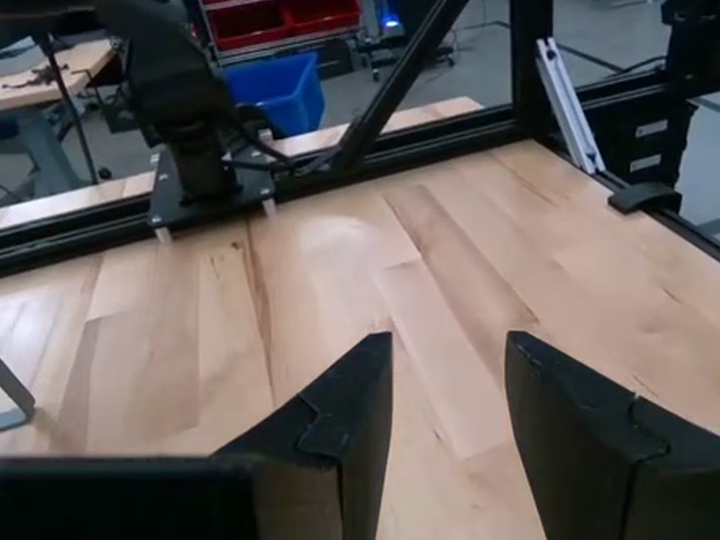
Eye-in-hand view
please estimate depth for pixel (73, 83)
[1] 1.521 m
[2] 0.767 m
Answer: 1
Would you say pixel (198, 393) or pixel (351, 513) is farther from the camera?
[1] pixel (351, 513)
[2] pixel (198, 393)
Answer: 2
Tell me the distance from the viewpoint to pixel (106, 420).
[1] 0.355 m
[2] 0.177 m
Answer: 1
